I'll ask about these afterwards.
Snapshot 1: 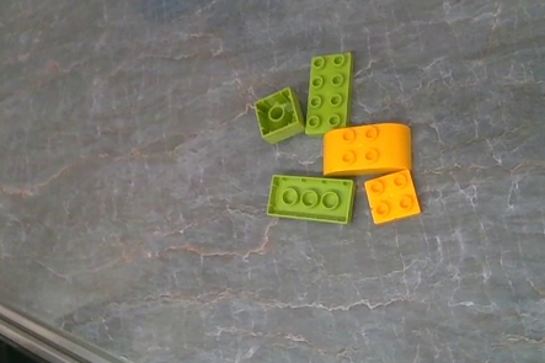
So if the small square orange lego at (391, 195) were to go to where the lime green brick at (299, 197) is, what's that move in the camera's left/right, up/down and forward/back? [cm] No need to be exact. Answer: Left: 6 cm, down: 0 cm, forward: 4 cm.
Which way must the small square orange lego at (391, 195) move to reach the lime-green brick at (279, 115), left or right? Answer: Left.
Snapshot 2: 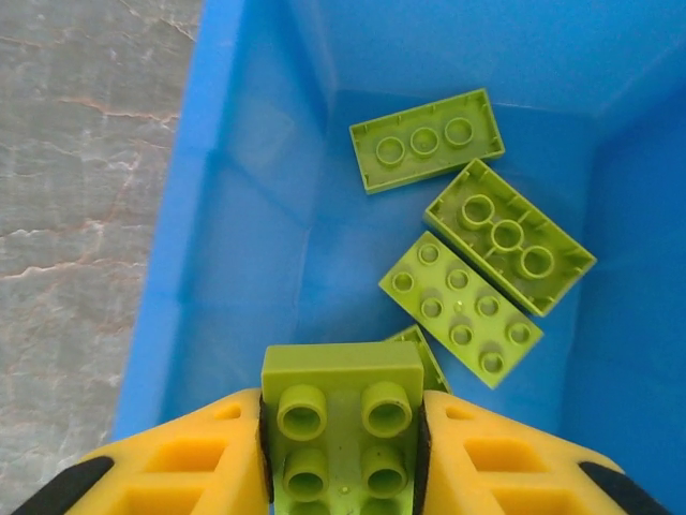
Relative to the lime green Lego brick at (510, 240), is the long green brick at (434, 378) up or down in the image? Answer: Down.
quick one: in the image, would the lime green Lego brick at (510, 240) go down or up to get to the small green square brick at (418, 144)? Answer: Up.
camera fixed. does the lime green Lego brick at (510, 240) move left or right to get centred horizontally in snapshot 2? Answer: Left.
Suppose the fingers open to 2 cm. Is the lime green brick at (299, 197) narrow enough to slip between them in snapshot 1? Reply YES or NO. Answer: NO.
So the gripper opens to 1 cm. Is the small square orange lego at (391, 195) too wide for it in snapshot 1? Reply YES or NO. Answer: YES.
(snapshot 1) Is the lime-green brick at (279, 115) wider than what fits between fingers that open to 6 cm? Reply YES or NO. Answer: NO.
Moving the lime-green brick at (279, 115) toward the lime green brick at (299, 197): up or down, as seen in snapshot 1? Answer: Down.
